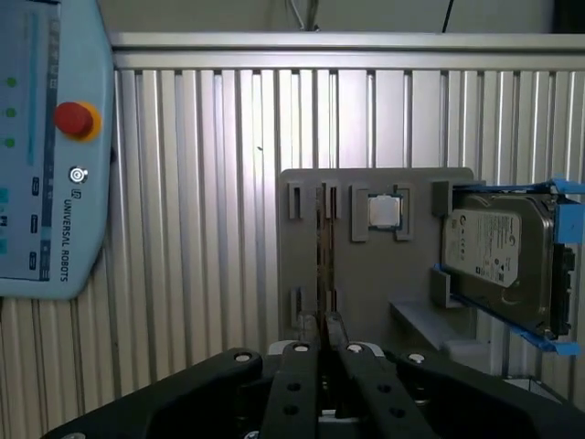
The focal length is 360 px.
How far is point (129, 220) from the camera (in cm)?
37.7
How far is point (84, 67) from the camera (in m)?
0.330
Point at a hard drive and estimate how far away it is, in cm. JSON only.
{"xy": [505, 261], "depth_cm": 28.3}
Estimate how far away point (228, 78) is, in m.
0.368
